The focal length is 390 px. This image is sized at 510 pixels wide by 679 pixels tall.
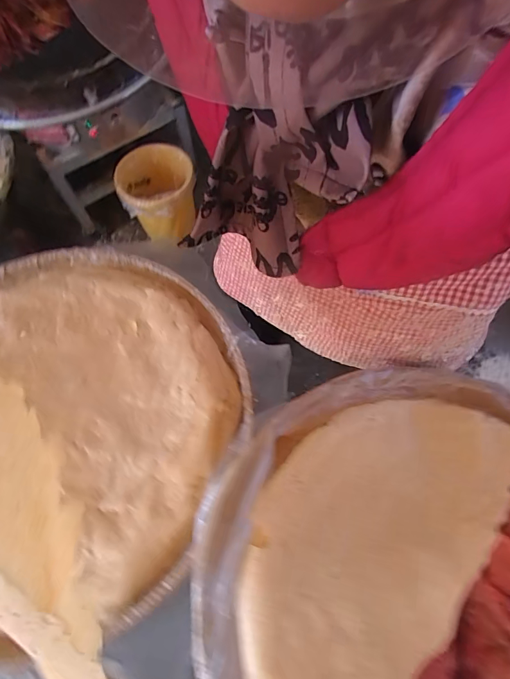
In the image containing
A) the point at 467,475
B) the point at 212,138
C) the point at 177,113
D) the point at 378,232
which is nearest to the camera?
the point at 378,232

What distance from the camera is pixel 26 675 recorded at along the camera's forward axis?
0.626 m

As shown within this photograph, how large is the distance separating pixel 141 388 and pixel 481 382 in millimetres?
644

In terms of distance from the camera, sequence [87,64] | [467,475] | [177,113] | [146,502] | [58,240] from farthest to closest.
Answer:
1. [58,240]
2. [177,113]
3. [87,64]
4. [146,502]
5. [467,475]

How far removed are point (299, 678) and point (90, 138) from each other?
1.270m

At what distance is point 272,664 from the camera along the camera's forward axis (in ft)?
1.691

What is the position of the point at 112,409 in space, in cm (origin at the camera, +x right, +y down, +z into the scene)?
(-28.9, 14.1, 78.2)

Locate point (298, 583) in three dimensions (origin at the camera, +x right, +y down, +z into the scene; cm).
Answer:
(6.3, 34.8, 55.2)

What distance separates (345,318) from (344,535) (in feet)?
1.099

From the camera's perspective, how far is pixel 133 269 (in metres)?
0.950

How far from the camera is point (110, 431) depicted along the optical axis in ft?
2.502

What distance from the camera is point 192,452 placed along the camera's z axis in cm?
74.0

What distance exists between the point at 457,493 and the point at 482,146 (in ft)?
1.962

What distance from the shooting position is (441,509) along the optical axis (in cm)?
60.5

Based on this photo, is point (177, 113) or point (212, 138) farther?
point (177, 113)

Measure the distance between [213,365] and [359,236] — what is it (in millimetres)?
602

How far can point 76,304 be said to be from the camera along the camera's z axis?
0.853 metres

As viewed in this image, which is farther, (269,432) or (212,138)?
(269,432)

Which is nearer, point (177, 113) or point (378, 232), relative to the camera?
point (378, 232)

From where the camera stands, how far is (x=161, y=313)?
853 mm

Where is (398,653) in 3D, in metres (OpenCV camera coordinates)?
(0.194, 0.424, 0.522)

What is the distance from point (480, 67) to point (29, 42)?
368 mm

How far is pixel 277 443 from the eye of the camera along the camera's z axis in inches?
25.14
